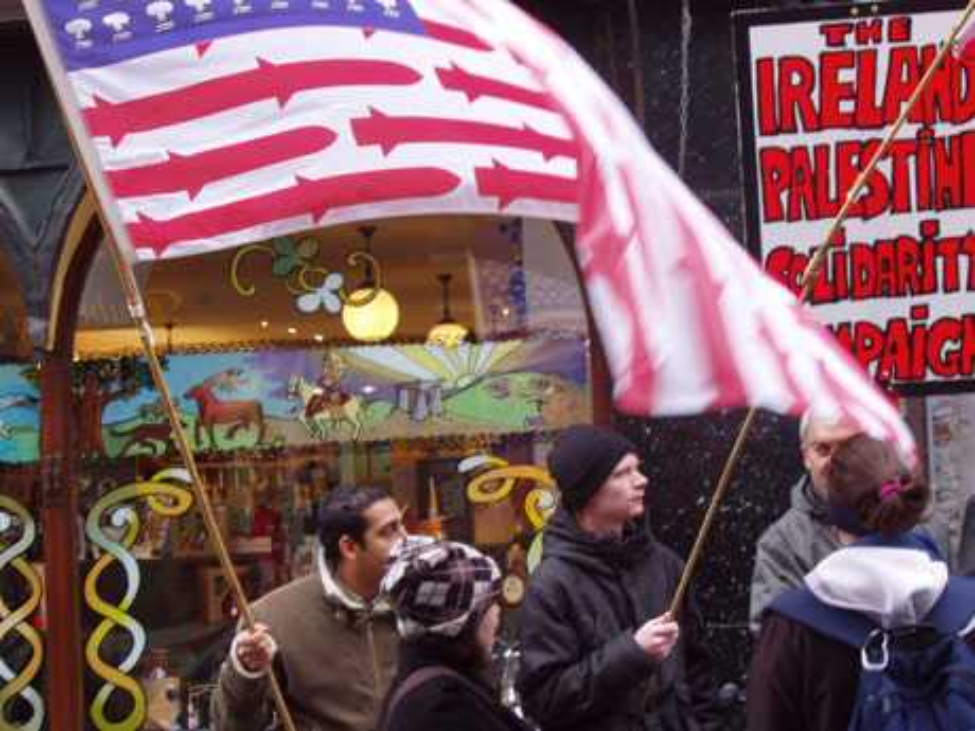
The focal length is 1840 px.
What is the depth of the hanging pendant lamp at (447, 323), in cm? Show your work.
Edges: (450, 273), (436, 346)
True size ≈ 31.2 cm
Apparent size = √((450 - 436)² + (346 - 273)²) = 74 px
Distance from the camera = focal length × true size / apparent size = 1840 × 31.2 / 74 = 775.8 cm
